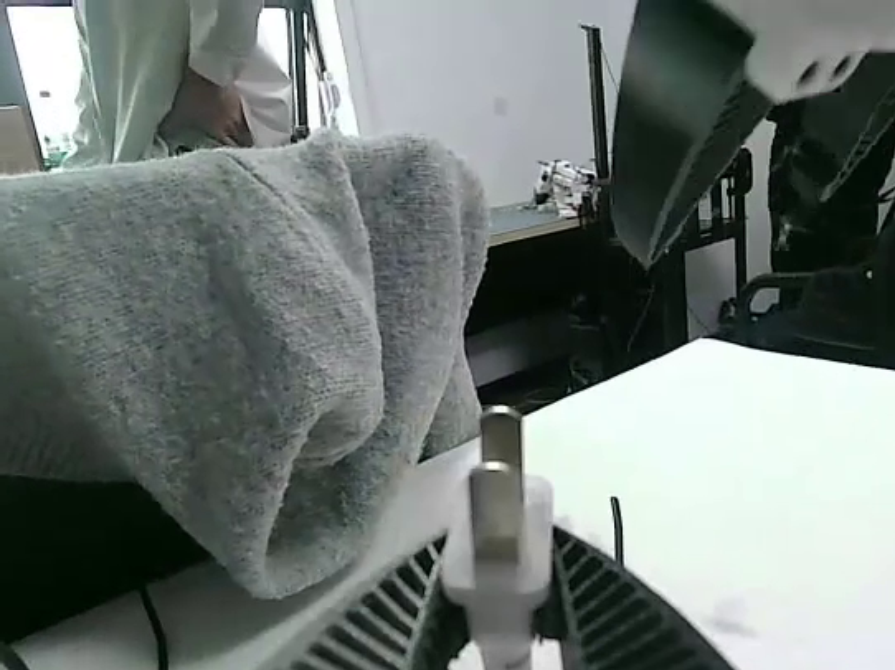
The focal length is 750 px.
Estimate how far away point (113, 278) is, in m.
0.34
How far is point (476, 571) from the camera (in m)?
0.11
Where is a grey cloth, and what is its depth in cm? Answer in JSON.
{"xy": [233, 322], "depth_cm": 36.2}
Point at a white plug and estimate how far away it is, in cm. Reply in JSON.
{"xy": [501, 532], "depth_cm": 11.4}
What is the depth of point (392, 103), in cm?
273.4
